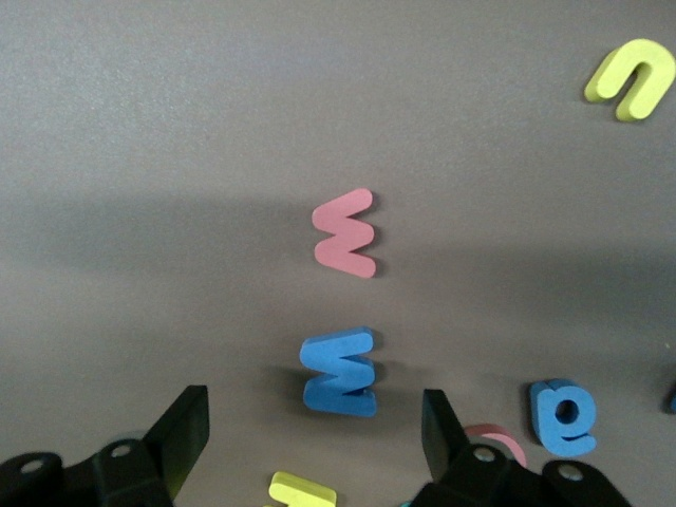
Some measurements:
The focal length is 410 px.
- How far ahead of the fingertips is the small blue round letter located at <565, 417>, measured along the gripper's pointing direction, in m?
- 0.01 m
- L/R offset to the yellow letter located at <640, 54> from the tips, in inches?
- right by 5 in
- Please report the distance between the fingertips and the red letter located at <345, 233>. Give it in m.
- 0.07 m
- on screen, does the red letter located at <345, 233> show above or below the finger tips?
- above
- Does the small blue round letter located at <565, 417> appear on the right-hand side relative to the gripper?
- yes
